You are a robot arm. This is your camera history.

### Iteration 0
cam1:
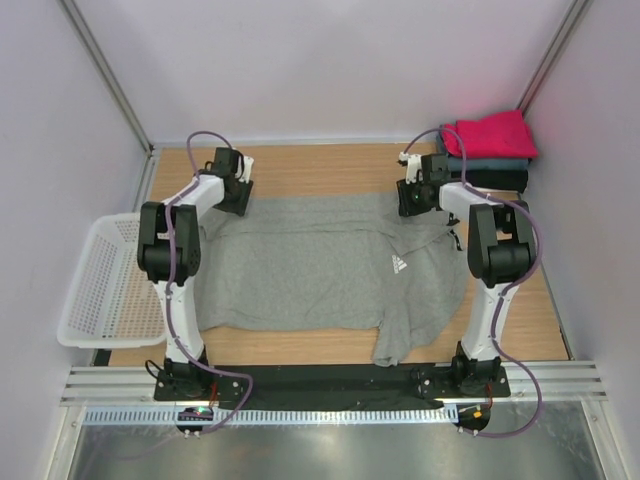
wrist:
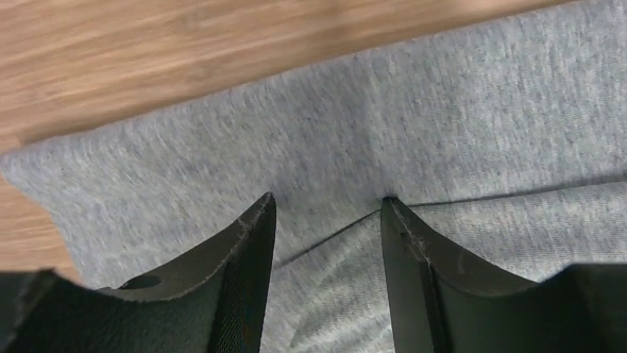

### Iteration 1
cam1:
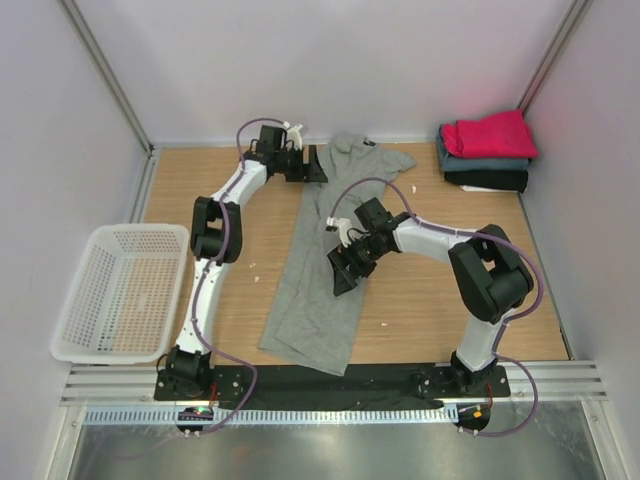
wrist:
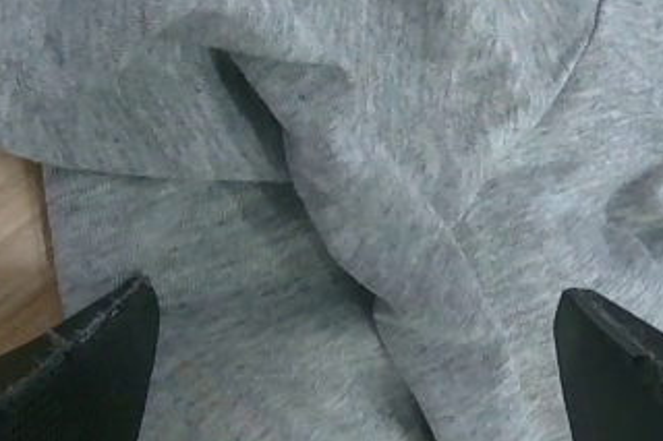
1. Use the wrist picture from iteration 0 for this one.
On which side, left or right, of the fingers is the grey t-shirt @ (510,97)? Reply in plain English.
Right!
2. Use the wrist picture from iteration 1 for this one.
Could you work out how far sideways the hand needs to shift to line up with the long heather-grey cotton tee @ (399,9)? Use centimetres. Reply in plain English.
About 0.8 centimeters to the right.
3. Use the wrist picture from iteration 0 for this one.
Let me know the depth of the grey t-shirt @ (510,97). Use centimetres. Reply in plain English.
About 13.2 centimeters from the camera.
